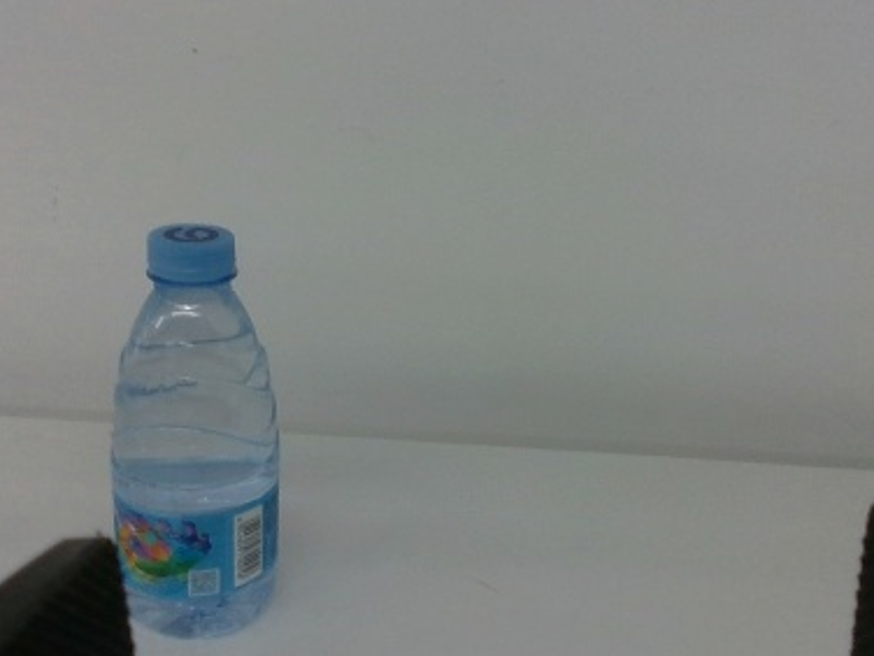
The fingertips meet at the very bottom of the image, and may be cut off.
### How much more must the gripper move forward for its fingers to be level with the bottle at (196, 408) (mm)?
277 millimetres.

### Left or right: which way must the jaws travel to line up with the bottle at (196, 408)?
Left, that's it.

